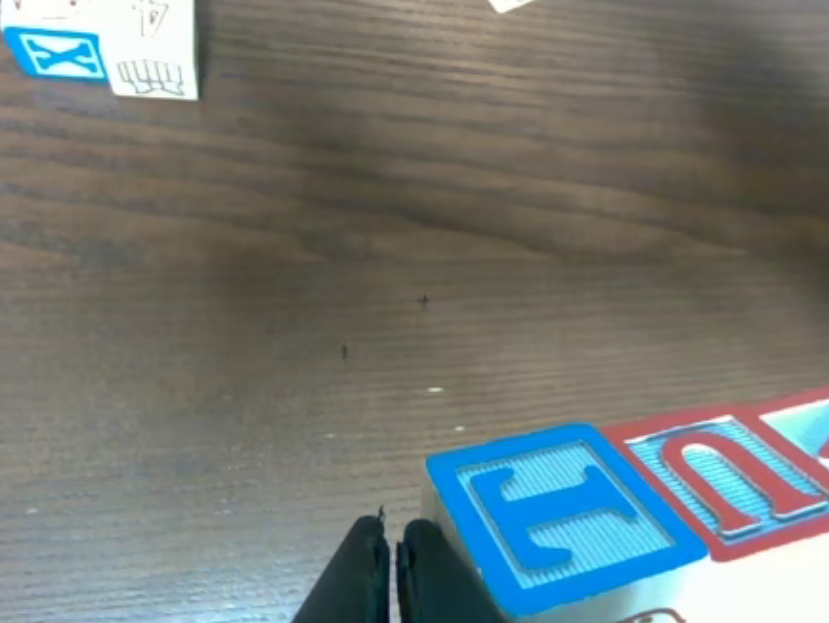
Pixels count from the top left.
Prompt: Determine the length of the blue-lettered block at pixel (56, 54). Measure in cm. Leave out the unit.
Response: 3.0

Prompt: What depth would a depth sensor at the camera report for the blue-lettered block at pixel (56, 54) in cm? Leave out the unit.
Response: 21.4

